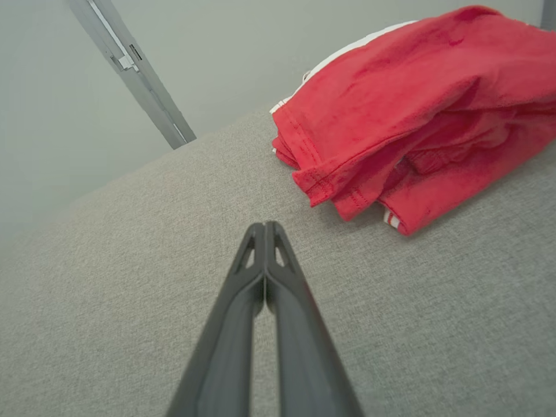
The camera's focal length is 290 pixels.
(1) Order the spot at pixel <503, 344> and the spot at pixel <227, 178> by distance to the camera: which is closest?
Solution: the spot at pixel <503, 344>
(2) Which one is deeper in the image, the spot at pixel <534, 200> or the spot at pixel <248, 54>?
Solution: the spot at pixel <248, 54>
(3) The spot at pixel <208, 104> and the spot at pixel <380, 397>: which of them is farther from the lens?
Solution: the spot at pixel <208, 104>
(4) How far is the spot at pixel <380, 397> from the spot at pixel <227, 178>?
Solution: 21.9 cm
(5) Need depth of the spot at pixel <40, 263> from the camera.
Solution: 32.2 cm
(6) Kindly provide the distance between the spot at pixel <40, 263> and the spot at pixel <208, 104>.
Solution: 48.0 cm
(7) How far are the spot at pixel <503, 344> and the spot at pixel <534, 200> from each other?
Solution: 9.1 cm
